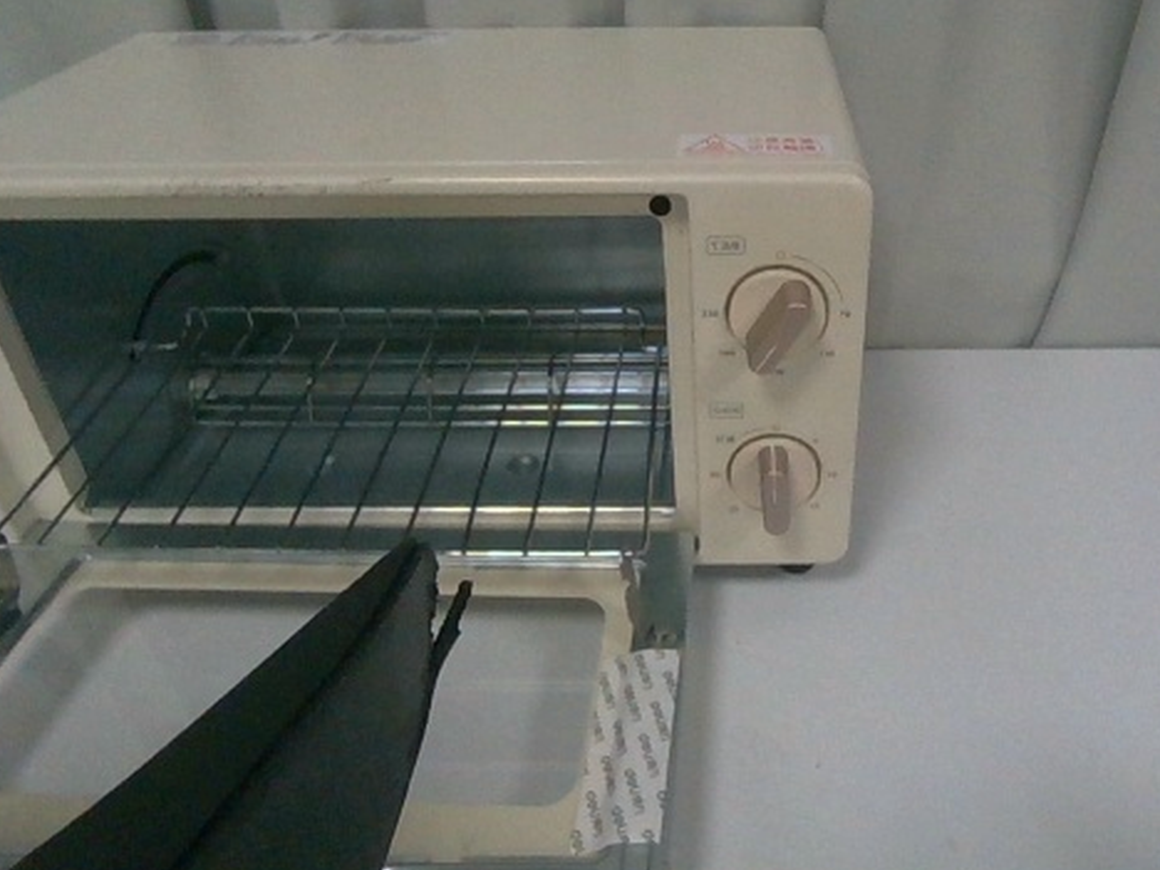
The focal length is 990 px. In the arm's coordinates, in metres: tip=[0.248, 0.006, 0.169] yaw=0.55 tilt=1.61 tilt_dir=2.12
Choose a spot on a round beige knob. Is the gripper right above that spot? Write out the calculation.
Round beige knob: at (774, 306)
Going straight down, the gripper lands: below the image
Offset right in the image ≈ 0.009 m
Offset up in the image ≈ 0.234 m
Image right, in the arm's axes = (cos(yaw), sin(yaw)) = (cos(0.55), sin(0.55)) = (0.853, 0.523)
Image up, in the arm's axes = (-sin(yaw), cos(yaw)) = (-0.523, 0.853)
Move = offset right × image right + offset up × image up = 0.009 × (0.853, 0.523) + 0.234 × (-0.523, 0.853) = (-0.115, 0.204) m
Goal = tip + move = (0.248, 0.006) + (-0.115, 0.204) = (0.133, 0.210) m
Distance to move = √((-0.115)² + 0.204²) = 0.234 m
Lined up (within 0.02 m)? 0.234 ≥ 0.02, so no
